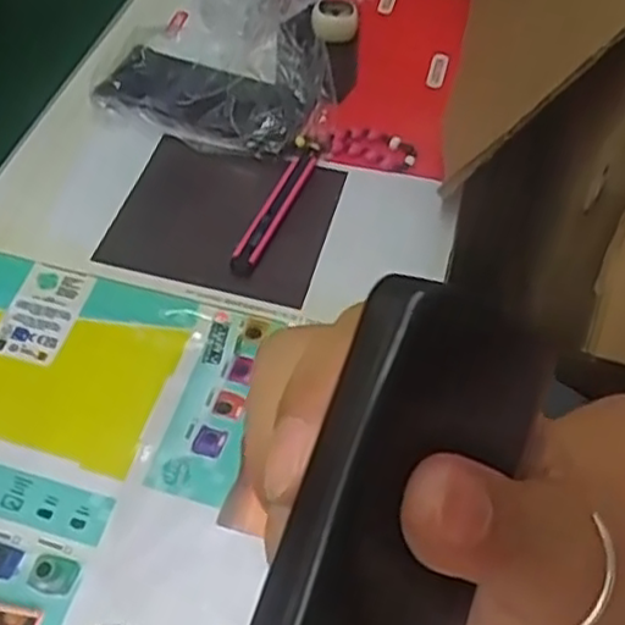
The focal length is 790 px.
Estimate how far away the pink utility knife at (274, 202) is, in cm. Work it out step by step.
Opposite edges: (313, 141), (236, 274)
Actual span across the view ~ 10.9 cm
Span in pixels = sqrt((313 - 236)**2 + (274 - 141)**2) = 154 px
Distance from the camera = focal length * actual span / span in pixels = 790 * 10.9 / 154 = 55.9 cm
